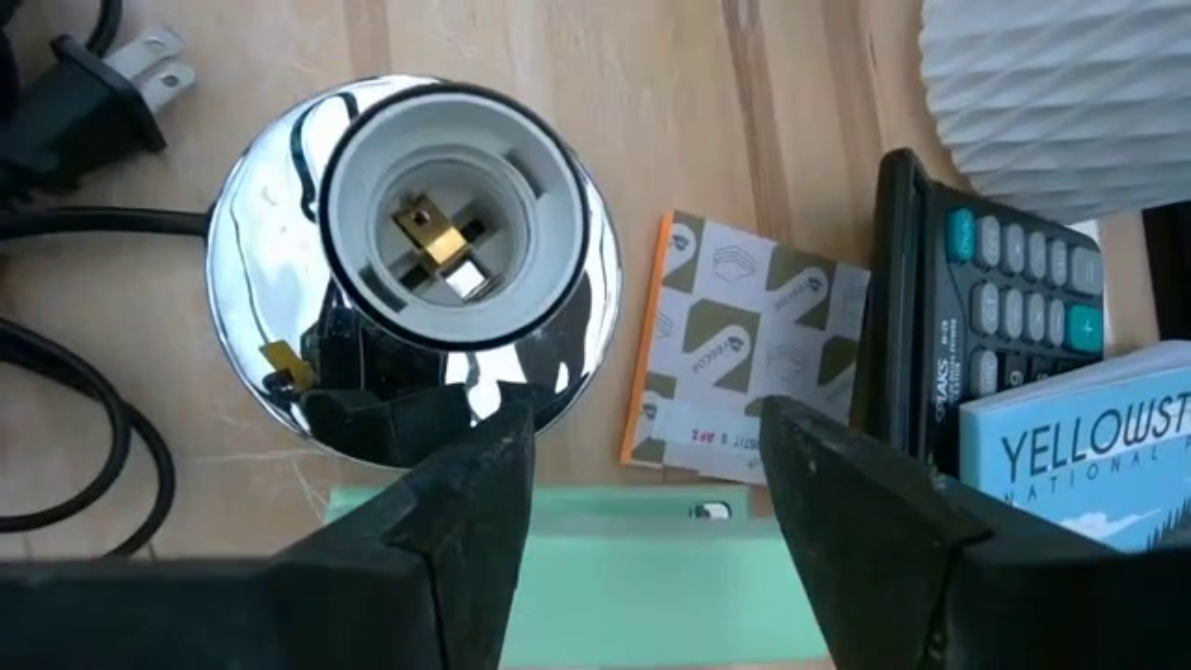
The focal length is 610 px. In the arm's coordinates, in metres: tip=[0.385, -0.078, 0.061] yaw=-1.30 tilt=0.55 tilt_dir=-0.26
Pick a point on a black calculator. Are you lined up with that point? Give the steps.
Black calculator: pixel (987, 289)
Going straight down, the gripper lands at: (563, 426)
Gap right in the picture ≈ 0.129 m
Gap up in the picture ≈ 0.042 m
Picture right, in the arm's axes = (cos(yaw), sin(yaw)) = (cos(-1.30), sin(-1.30)) = (0.267, -0.964)
Picture up, in the arm's axes = (-sin(yaw), cos(yaw)) = (0.964, 0.267)
Move = gap right × picture right + gap up × picture up = 0.129 × (0.267, -0.964) + 0.042 × (0.964, 0.267) = (0.075, -0.113) m
Goal = tip + move = (0.385, -0.078) + (0.075, -0.113) = (0.460, -0.191) m
Distance to move = √(0.075² + (-0.113)²) = 0.136 m
Lined up (within 0.02 m)? 0.136 ≥ 0.02, so no
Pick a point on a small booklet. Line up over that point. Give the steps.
Small booklet: pixel (754, 309)
Going straight down, the gripper lands at: (563, 426)
Gap right in the picture ≈ 0.059 m
Gap up in the picture ≈ 0.036 m
Picture right, in the arm's axes = (cos(yaw), sin(yaw)) = (cos(-1.30), sin(-1.30)) = (0.267, -0.964)
Picture up, in the arm's axes = (-sin(yaw), cos(yaw)) = (0.964, 0.267)
Move = gap right × picture right + gap up × picture up = 0.059 × (0.267, -0.964) + 0.036 × (0.964, 0.267) = (0.050, -0.047) m
Goal = tip + move = (0.385, -0.078) + (0.050, -0.047) = (0.435, -0.125) m
Distance to move = √(0.050² + (-0.047)²) = 0.069 m
Already lined up (within 0.02 m)? 0.069 ≥ 0.02, so no
